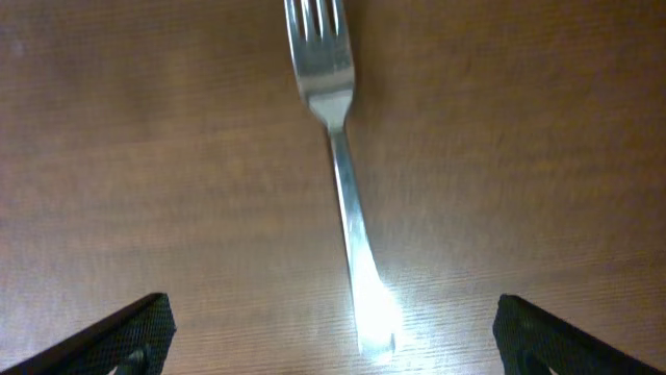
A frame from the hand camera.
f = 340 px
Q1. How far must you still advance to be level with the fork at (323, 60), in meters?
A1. Looks like 0.082 meters.

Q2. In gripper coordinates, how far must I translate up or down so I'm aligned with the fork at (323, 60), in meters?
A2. Shift 0.060 meters up.

